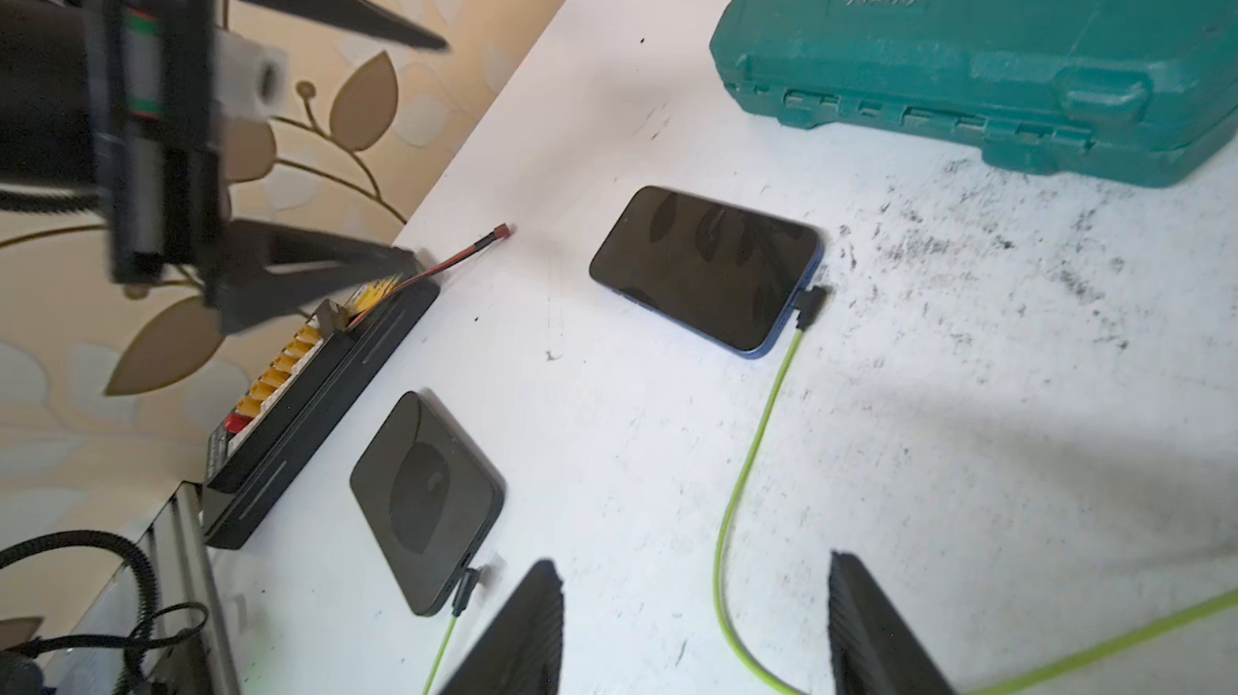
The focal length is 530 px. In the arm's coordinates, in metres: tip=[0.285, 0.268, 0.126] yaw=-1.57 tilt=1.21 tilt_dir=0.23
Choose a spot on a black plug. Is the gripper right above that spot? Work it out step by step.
Black plug: at (809, 302)
Where the gripper would land: (868, 668)
Offset right in the picture ≈ 0.003 m
Offset up in the picture ≈ 0.135 m
Picture right, in the arm's axes = (cos(yaw), sin(yaw)) = (cos(-1.57), sin(-1.57)) = (0.001, -1.000)
Picture up, in the arm's axes = (-sin(yaw), cos(yaw)) = (1.000, 0.001)
Move = offset right * picture right + offset up * picture up = 0.003 * (0.001, -1.000) + 0.135 * (1.000, 0.001) = (0.135, -0.003) m
Goal = tip + move = (0.285, 0.268) + (0.135, -0.003) = (0.420, 0.265) m
Length of the move = sqrt(0.135^2 + (-0.003)^2) = 0.135 m
Lined up (within 0.02 m)? 0.135 >= 0.02, so no
